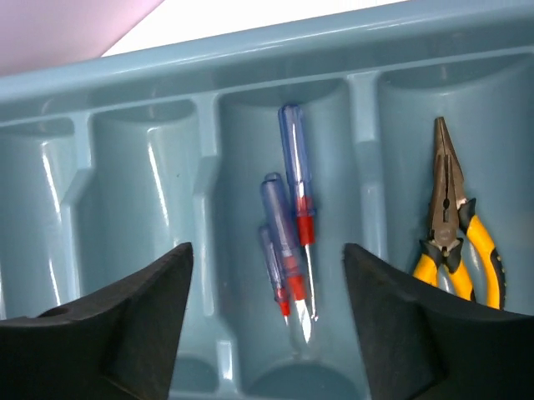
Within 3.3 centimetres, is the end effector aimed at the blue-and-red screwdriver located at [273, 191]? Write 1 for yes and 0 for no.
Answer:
0
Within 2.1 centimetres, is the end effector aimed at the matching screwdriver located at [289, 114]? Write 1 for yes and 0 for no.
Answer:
0
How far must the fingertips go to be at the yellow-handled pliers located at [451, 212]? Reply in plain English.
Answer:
Straight-line range from the fingertips to the yellow-handled pliers located at [451, 212]: 17.6 centimetres.
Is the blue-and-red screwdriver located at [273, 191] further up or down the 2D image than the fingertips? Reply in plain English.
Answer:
The blue-and-red screwdriver located at [273, 191] is further up in the 2D image.
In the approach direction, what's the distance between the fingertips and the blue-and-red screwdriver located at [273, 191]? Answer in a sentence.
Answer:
In the pointing direction, the distance still to close between the jaws and the blue-and-red screwdriver located at [273, 191] is 11.3 centimetres.
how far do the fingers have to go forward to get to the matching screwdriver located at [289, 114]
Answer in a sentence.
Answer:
The matching screwdriver located at [289, 114] lies ahead of the gripper tips, along the gripper axis, by 16.1 centimetres.
